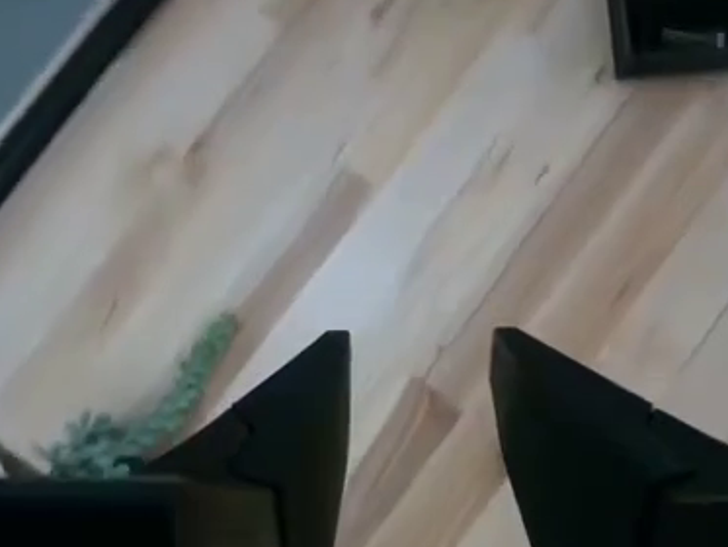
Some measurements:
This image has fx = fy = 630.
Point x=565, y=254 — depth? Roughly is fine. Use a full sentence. Point x=565, y=254 has a depth from the camera of 404 mm.
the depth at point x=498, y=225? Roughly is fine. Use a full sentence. Relative to the camera, point x=498, y=225 sits at a depth of 414 mm.
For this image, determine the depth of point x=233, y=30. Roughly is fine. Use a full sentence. Point x=233, y=30 lies at roughly 463 mm from the camera.
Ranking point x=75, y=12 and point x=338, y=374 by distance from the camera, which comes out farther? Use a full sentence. Of point x=75, y=12 and point x=338, y=374, the one farther from the camera is point x=75, y=12.
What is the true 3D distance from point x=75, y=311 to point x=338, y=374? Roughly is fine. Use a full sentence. A straight line from point x=75, y=311 to point x=338, y=374 would be 415 mm long.
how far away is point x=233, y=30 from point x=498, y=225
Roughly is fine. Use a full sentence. Point x=498, y=225 and point x=233, y=30 are 243 mm apart.
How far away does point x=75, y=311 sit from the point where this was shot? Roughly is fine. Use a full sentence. The distance from the camera to point x=75, y=311 comes out to 451 mm.
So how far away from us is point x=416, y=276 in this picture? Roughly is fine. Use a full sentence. Point x=416, y=276 sits 418 mm from the camera.
